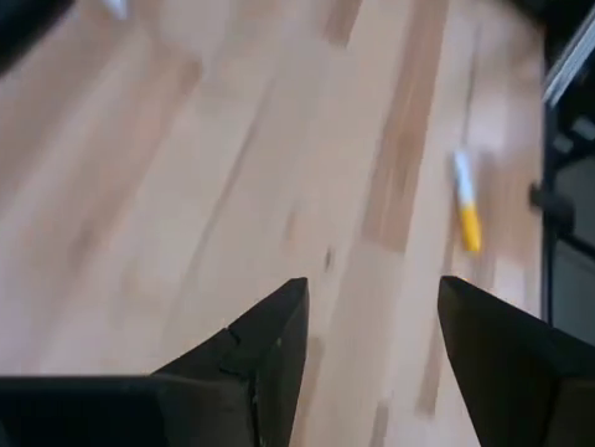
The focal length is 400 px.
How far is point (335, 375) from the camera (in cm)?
24.1
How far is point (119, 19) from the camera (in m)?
0.25
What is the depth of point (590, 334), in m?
1.61
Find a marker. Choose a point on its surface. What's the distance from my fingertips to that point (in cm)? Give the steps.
Where the fingertips would meet: pixel (378, 297), depth ≈ 11.0 cm
Marker: pixel (466, 198), depth ≈ 32.7 cm
Forward = object depth - fingertip depth = 32.7 - 11.0 = 21.7 cm
Right of the fingertips ≈ 9.2 cm
Down from the fingertips ≈ -4.3 cm
Total distance = sqrt(forward^2 + right^2 + down^2) = sqrt(21.7^2 + 9.2^2 + (-4.3)^2) = 24.0 cm
